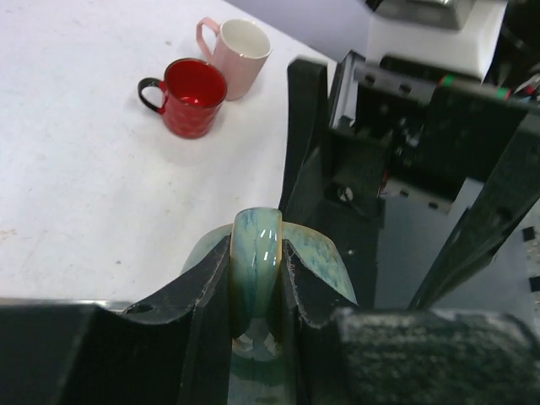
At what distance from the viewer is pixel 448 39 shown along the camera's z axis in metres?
0.15

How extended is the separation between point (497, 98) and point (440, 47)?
0.04 metres

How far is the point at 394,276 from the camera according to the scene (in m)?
0.56

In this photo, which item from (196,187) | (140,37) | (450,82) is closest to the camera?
(450,82)

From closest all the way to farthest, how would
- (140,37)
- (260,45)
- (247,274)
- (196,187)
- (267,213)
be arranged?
1. (247,274)
2. (267,213)
3. (196,187)
4. (260,45)
5. (140,37)

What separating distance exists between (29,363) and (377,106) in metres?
0.20

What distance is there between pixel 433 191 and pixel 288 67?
121 mm

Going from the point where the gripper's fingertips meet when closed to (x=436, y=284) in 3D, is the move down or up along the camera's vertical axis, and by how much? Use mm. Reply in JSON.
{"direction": "down", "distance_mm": 23}

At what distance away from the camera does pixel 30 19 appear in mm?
505

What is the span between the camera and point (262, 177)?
54.5 centimetres

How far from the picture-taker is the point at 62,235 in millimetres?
405

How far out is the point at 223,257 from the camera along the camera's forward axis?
11.5 cm

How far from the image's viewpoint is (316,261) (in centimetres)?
16.2

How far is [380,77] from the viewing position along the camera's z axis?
17.9cm

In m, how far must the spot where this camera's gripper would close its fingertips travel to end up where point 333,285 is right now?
0.04

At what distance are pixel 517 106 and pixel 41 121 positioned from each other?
0.53 meters

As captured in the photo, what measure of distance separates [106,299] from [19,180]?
18.7cm

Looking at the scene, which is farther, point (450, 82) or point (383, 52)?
point (383, 52)

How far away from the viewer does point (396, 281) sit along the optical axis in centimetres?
56.1

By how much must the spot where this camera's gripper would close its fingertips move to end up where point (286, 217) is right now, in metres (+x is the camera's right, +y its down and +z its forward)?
(0.017, -0.010, 0.067)

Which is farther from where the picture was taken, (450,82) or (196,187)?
(196,187)

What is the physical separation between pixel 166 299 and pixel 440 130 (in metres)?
0.15

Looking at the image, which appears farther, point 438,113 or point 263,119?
point 263,119

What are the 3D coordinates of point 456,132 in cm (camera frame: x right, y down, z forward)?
(9.4, -3.7, 16.4)

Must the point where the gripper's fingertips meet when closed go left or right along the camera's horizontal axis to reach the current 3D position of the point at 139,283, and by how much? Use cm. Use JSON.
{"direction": "left", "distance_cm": 15.7}

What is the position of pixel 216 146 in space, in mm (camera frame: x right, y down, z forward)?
(-84, -97, 535)

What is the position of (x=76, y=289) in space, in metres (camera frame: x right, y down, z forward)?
(-0.227, 0.099, 0.388)
